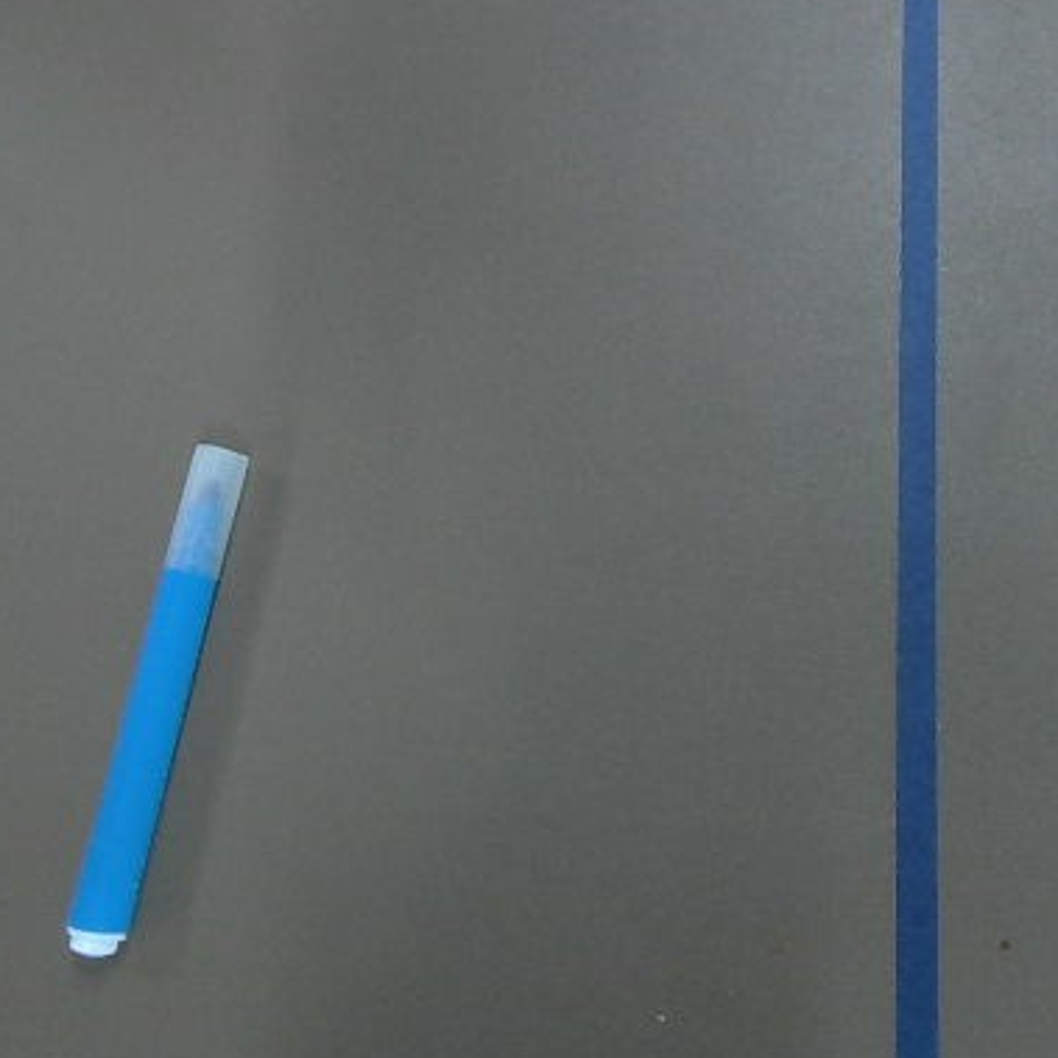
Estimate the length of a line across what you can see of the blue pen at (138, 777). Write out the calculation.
True size: about 13.3 cm
Edges: (91, 954), (226, 450)
Apparent size = sqrt((226 - 91)^2 + (954 - 450)^2) = 522 px
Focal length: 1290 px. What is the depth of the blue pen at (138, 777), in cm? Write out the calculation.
Depth = focal length * true size / apparent size = 1290 * 13.3 / 522 = 32.9 cm
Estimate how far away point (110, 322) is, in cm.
38.6
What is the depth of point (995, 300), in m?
0.359
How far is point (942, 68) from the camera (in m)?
0.382
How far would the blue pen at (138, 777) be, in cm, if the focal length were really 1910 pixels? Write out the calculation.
Depth = focal length * true size / apparent size = 1910 * 13.3 / 522 = 48.7 cm
